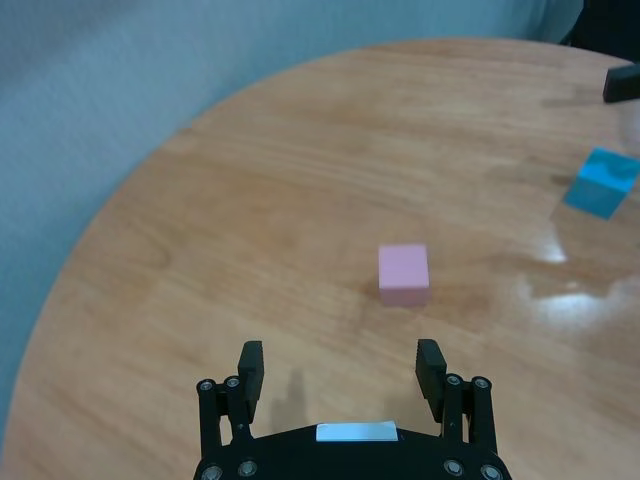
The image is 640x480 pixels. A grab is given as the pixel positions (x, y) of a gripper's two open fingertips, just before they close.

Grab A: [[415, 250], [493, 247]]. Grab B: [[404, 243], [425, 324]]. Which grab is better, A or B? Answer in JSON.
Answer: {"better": "B", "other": "finger_hits_object"}

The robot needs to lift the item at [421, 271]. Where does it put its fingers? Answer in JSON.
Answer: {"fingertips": [[364, 283], [443, 280]]}

